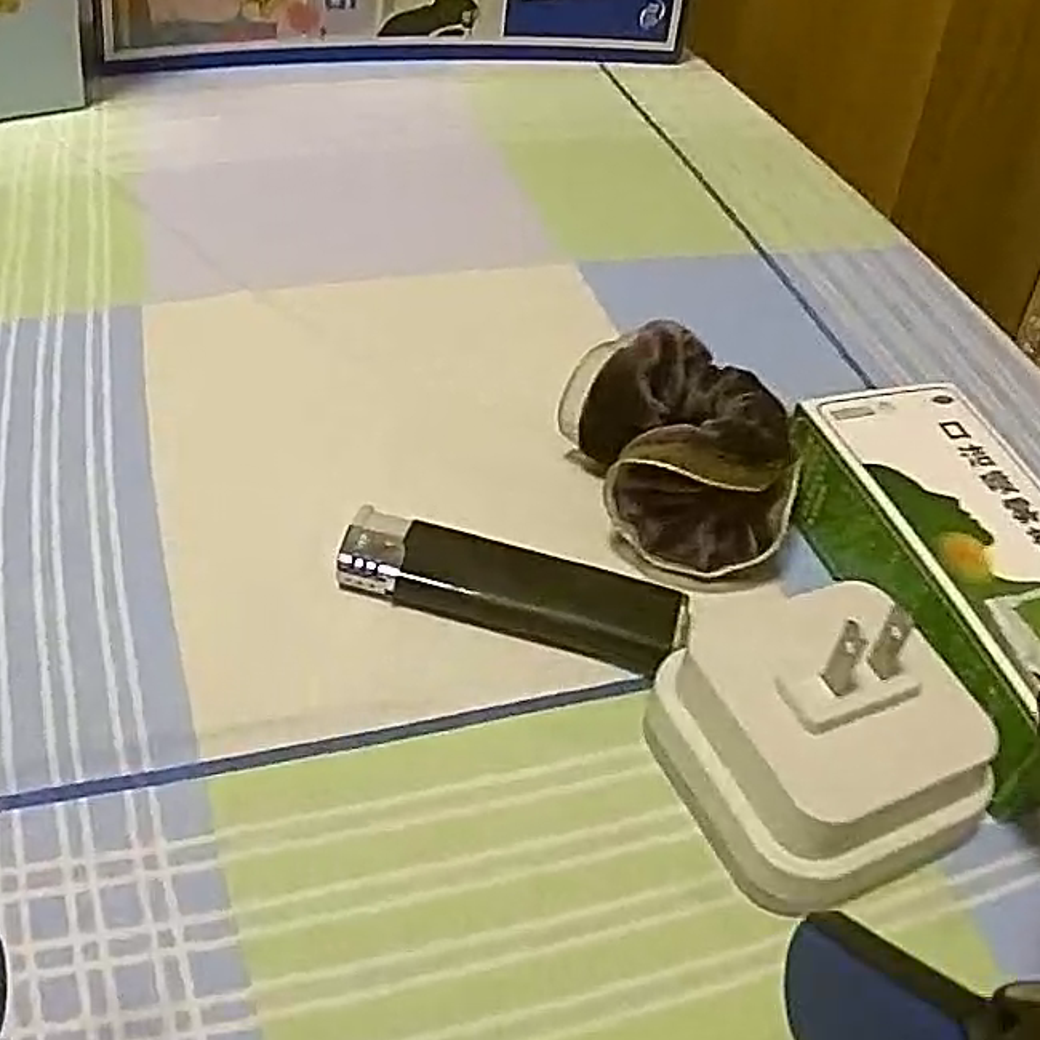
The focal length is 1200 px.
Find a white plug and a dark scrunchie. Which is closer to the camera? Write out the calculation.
White plug: pixel (824, 746), depth ≈ 22.5 cm
Dark scrunchie: pixel (690, 442), depth ≈ 27.3 cm
Compare the depths: 22.5 < 27.3
Closer to the camera: white plug
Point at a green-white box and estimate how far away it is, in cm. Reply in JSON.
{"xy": [912, 500], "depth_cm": 27.1}
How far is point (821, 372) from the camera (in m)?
0.36
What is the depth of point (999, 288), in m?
0.88
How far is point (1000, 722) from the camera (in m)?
0.24
